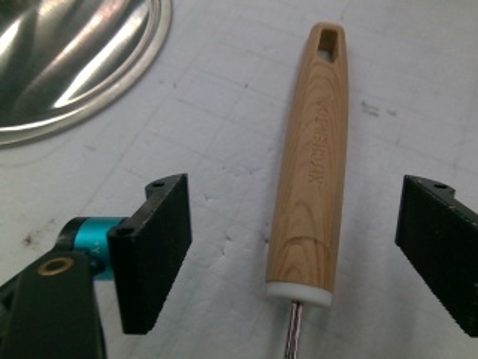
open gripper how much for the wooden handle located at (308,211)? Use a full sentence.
The true width of the wooden handle located at (308,211) is 2.2 cm.
